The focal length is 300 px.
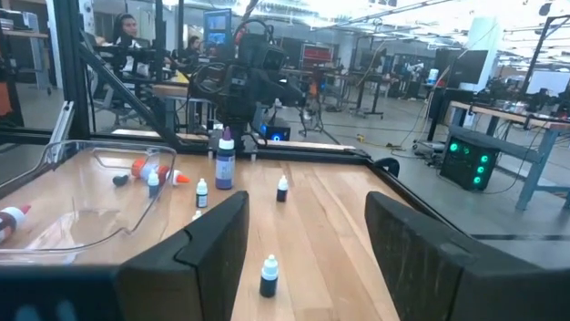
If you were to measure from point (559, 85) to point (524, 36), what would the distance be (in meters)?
1.002

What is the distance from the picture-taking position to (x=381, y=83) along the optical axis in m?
4.887

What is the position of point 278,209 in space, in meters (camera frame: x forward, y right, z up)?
(0.526, -0.012, -0.086)

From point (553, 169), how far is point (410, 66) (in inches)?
94.37

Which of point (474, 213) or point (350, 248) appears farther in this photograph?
point (474, 213)

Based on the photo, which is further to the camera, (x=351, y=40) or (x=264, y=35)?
(x=351, y=40)

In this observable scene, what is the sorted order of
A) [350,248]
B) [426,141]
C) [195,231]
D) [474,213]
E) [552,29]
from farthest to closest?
[426,141], [552,29], [474,213], [350,248], [195,231]

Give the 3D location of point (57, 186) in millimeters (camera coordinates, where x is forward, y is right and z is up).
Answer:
(504, -392, -45)

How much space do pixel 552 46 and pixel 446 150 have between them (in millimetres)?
1612

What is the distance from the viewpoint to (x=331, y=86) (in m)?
4.886

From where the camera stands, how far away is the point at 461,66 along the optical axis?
3.698 m

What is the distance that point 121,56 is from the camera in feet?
7.094

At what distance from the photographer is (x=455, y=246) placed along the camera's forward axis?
0.067 m

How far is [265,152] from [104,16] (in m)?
3.698

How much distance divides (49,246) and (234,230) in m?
0.401

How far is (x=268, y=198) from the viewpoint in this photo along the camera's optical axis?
561 mm

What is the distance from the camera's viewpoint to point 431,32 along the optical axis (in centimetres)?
465.5

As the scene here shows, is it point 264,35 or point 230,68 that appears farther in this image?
point 264,35

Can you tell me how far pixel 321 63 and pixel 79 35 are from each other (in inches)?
175.08

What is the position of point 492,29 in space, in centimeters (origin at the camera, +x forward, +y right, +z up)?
(394.3, 278.2, 175.4)

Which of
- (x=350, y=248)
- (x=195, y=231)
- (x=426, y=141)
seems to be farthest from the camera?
(x=426, y=141)

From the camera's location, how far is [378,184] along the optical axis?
2.291ft

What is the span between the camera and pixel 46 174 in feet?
1.770
